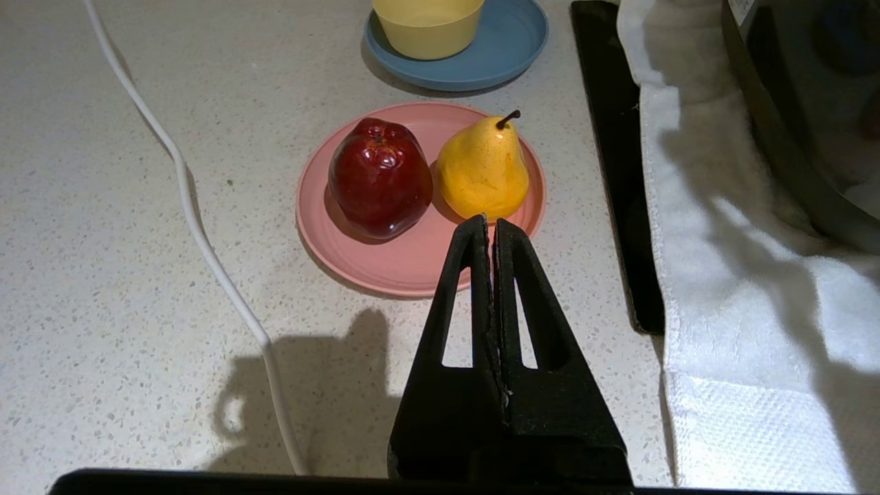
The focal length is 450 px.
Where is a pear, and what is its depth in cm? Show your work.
Position in the image: (481, 166)
Edges: (438, 175), (523, 163)
Apparent span = √((523 − 438)² + (175 − 163)²) = 86 px
True span ≈ 6.5 cm
Distance = focal length × true span ÷ apparent span = 450 × 6.5 ÷ 86 = 34.0 cm
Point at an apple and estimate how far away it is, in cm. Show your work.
Position in the image: (380, 174)
Edges: (351, 131), (410, 226)
Apparent span = √((410 − 351)² + (226 − 131)²) = 112 px
True span ≈ 8.1 cm
Distance = focal length × true span ÷ apparent span = 450 × 8.1 ÷ 112 = 32.5 cm
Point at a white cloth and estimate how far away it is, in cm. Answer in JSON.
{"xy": [771, 293], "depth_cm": 33.0}
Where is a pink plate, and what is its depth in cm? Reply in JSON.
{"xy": [395, 267], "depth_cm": 35.2}
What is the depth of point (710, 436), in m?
0.284
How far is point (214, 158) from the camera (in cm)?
42.4
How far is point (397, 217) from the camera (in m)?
0.326
